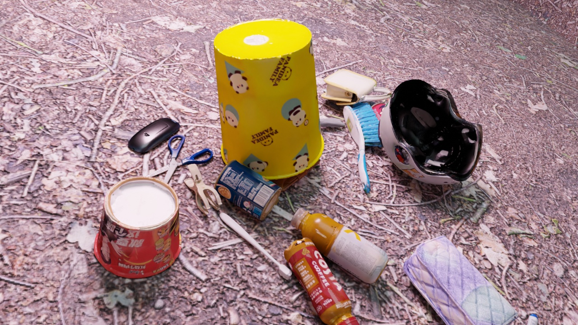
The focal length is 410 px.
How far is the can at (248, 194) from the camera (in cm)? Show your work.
Opposite edges: (222, 170), (275, 204)
Actual size across the view ≈ 12.2 cm
Apparent size = sqrt((275 - 222)^2 + (204 - 170)^2) = 63 px
Distance from the camera = focal length * actual size / apparent size = 410 * 12.2 / 63 = 79.4 cm
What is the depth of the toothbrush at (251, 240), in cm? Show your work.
Opposite edges: (218, 213), (290, 276)
Actual size across the view ≈ 17.3 cm
Apparent size = sqrt((290 - 218)^2 + (276 - 213)^2) = 96 px
Distance from the camera = focal length * actual size / apparent size = 410 * 17.3 / 96 = 73.9 cm
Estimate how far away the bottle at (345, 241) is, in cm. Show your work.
Opposite edges: (294, 215), (382, 271)
Actual size across the view ≈ 19.6 cm
Apparent size = sqrt((382 - 294)^2 + (271 - 215)^2) = 104 px
Distance from the camera = focal length * actual size / apparent size = 410 * 19.6 / 104 = 77.3 cm
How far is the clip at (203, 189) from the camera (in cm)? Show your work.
Opposite edges: (191, 164), (216, 210)
Actual size across the view ≈ 10.1 cm
Apparent size = sqrt((216 - 191)^2 + (210 - 164)^2) = 52 px
Distance from the camera = focal length * actual size / apparent size = 410 * 10.1 / 52 = 79.6 cm
